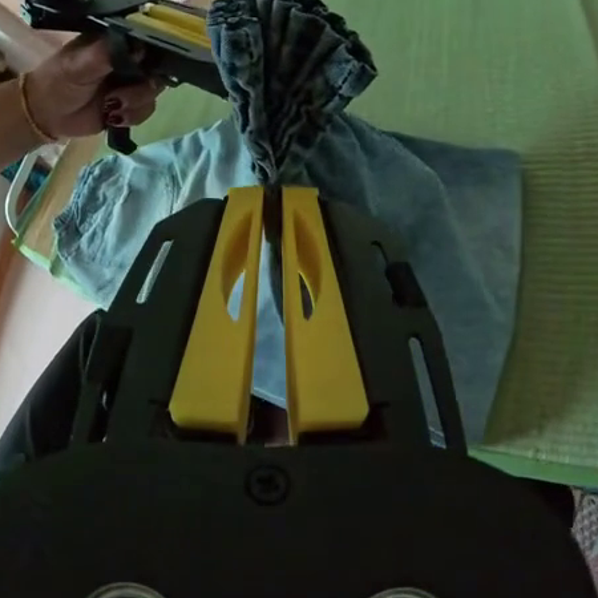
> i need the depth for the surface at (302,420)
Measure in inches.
2.7 in
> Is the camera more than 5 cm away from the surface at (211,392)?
Yes
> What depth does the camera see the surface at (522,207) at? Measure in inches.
11.7 in
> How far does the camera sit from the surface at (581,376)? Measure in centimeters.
25.0 cm
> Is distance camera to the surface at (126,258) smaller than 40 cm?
No
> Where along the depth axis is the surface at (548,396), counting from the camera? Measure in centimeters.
26.0 cm
